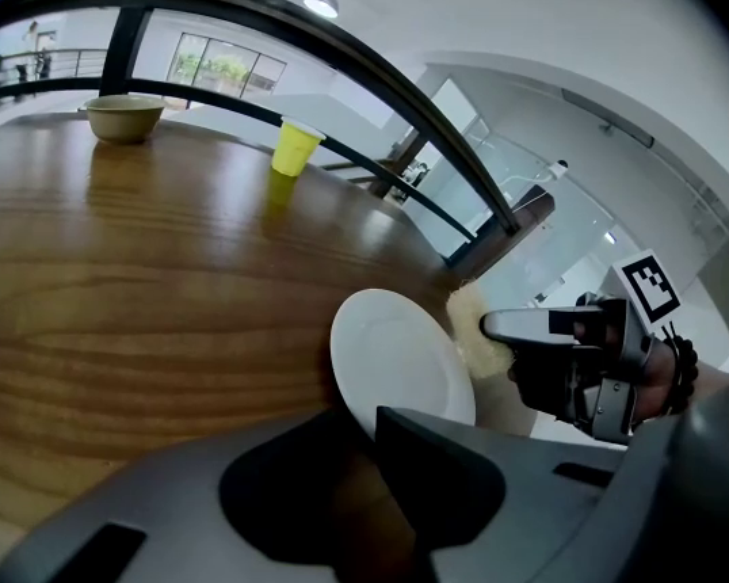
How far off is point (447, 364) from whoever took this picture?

18.2 cm

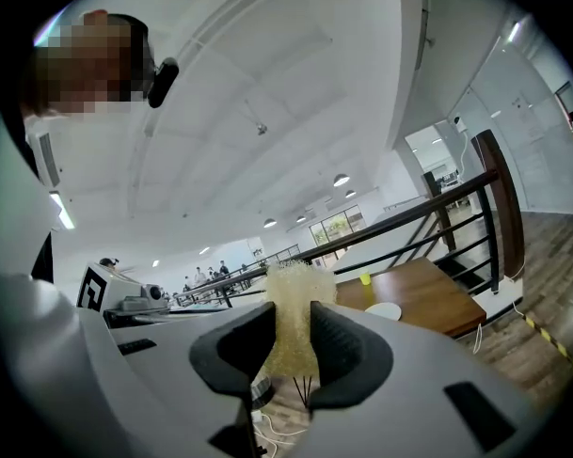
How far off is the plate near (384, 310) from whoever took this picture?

45.1 cm

